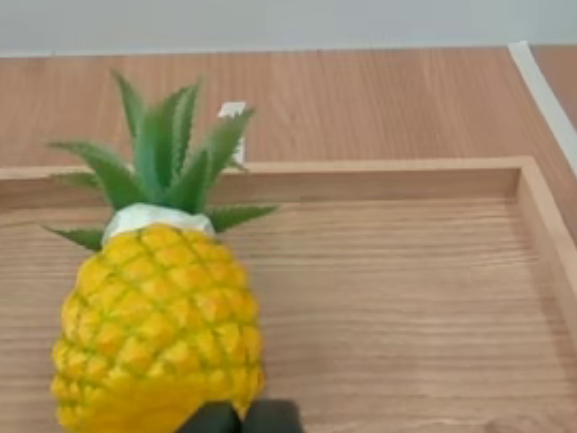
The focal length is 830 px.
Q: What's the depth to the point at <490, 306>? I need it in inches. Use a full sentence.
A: In this image, the depth of the point at <490, 306> is roughly 12 in.
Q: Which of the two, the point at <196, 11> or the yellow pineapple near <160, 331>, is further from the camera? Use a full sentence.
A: Given the point at <196, 11> and the yellow pineapple near <160, 331>, the farther one from the lens is the point at <196, 11>.
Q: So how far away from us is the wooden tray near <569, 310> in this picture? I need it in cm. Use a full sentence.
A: The camera is separated from the wooden tray near <569, 310> by 28 cm.
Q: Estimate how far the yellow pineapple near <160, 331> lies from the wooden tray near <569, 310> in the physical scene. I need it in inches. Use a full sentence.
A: The 3D distance between the wooden tray near <569, 310> and the yellow pineapple near <160, 331> comes to 6 in.
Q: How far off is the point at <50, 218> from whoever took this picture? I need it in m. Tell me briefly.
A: The point at <50, 218> is at a depth of 0.34 m.
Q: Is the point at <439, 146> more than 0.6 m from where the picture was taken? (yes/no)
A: no
